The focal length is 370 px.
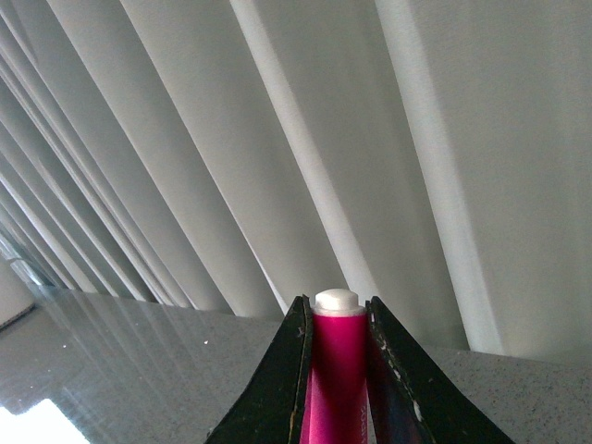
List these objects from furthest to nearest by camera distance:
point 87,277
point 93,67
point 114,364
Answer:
point 87,277
point 114,364
point 93,67

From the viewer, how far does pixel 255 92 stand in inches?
17.68

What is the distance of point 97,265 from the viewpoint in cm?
104.5

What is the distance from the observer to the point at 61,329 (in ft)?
3.448

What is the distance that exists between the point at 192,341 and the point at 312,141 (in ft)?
1.583

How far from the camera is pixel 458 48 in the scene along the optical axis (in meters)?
0.272

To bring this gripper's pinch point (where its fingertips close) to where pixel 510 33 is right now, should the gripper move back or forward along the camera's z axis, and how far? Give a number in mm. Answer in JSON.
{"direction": "forward", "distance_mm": 170}

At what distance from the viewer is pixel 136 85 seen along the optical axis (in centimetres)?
52.3

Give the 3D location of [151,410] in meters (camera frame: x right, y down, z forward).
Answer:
(-0.224, 0.285, 0.565)

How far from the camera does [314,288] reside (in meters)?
0.574

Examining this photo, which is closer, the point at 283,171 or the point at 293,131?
the point at 293,131

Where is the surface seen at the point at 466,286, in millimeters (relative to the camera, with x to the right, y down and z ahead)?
(178, 62, 383)

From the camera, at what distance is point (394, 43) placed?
0.910 feet

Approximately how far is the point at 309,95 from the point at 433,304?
0.313 m

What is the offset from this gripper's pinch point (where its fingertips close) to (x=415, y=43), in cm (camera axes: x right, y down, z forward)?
(8.0, -15.7, 16.8)

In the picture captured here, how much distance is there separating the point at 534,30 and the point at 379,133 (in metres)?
0.162

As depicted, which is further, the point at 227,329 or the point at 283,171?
the point at 227,329

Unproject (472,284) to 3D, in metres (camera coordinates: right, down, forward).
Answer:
(0.180, 0.059, 0.375)

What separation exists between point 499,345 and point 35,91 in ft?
2.654

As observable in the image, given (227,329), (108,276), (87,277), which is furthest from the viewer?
(87,277)

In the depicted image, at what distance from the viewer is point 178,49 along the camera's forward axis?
42.8 centimetres

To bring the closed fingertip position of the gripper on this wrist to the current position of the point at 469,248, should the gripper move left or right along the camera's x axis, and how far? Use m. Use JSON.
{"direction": "right", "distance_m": 0.157}

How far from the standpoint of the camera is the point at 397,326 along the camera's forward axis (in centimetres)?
8.2

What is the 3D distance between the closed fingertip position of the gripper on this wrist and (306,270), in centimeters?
46.3

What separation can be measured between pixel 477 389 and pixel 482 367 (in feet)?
0.099

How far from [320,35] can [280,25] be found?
0.128 ft

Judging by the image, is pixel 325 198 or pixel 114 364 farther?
pixel 114 364
